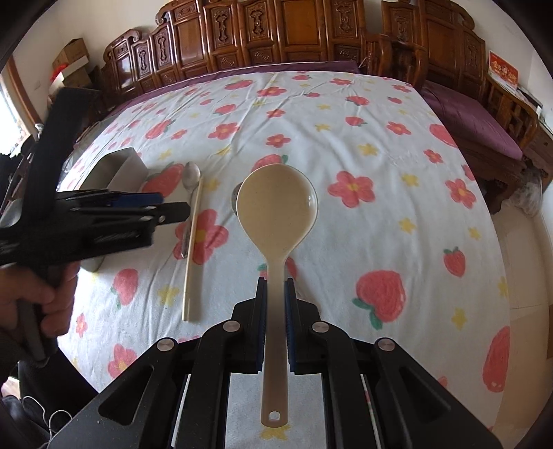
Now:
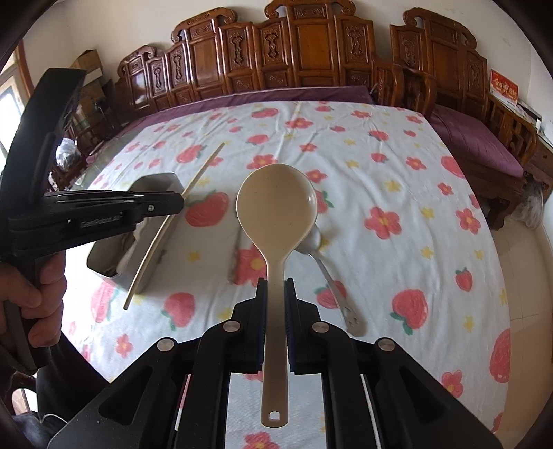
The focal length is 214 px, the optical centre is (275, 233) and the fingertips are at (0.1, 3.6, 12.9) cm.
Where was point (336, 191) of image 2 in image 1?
[298, 154]
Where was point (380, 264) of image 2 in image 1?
[344, 237]
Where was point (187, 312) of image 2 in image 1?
[131, 289]
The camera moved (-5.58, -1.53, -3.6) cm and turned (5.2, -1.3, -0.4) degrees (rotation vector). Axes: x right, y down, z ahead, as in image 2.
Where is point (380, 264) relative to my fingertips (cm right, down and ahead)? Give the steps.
In image 1: (344, 237)
Lens distortion: too large to triangulate
Depth: about 23.5 cm
Right of the camera: about 12.8 cm
Down from the camera: about 3.8 cm
Offset = (right, down, depth) - fingertips = (12.8, 3.8, 23.5) - (0.1, 3.6, 12.9) = (12.7, 0.2, 10.6) cm
Between the fingers? no
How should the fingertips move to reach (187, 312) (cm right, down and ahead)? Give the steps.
In image 1: (131, 289)
Lens distortion: too large to triangulate
Depth: about 23.5 cm
Right of the camera: about -10.9 cm
Down from the camera: about 9.9 cm
Offset = (right, down, depth) - fingertips = (-10.9, 9.9, 23.5) - (0.1, 3.6, 12.9) = (-11.0, 6.3, 10.6) cm
Between the fingers? no
